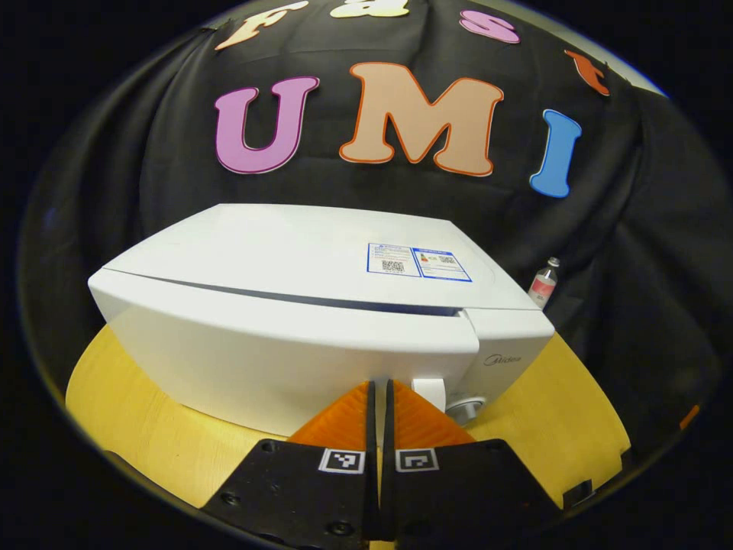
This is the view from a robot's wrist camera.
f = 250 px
- Order the point at (341, 421) and the door handle at (430, 391) by distance to the camera: which is closest?
- For the point at (341, 421) versus the door handle at (430, 391), closer to the camera is the point at (341, 421).
- Order the point at (311, 153) and the white microwave oven at (306, 320) by distance to the camera: which is closest?
- For the point at (311, 153) versus the white microwave oven at (306, 320), closer to the camera is the white microwave oven at (306, 320).
- Order the point at (258, 239) and the point at (573, 192) by distance to the camera: which is closest?
- For the point at (258, 239) versus the point at (573, 192), closer to the camera is the point at (258, 239).
